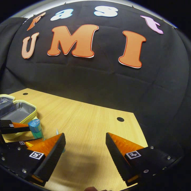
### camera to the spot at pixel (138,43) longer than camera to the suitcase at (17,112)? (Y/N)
Y

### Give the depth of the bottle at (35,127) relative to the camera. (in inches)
7.6

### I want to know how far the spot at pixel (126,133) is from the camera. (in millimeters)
423

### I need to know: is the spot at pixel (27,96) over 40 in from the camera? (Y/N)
N

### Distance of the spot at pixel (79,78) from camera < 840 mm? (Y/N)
Y

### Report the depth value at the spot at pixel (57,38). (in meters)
0.449

